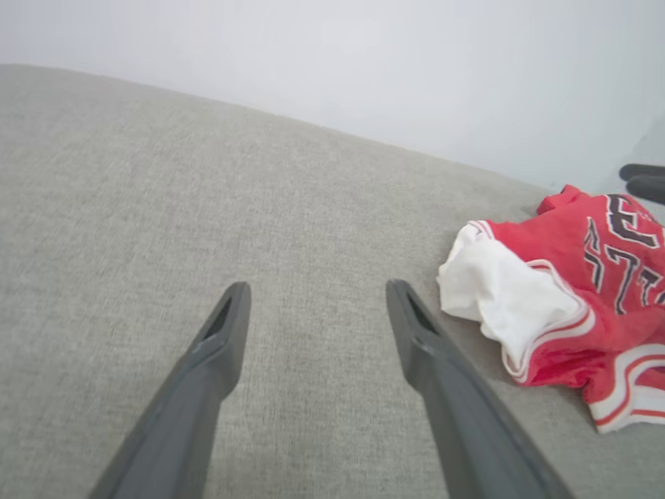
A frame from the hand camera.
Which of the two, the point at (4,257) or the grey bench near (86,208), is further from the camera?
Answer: The grey bench near (86,208).
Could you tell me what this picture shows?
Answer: Two dark gripper fingers reach over a grey surface, with a crumpled red and white garment lying at the right and a pale wall behind.
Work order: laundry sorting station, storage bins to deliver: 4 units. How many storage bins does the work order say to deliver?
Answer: The work order says to deliver 4 units.
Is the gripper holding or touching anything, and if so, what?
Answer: Nothing, it looks empty.
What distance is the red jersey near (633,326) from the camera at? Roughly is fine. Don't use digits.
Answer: Nine inches.
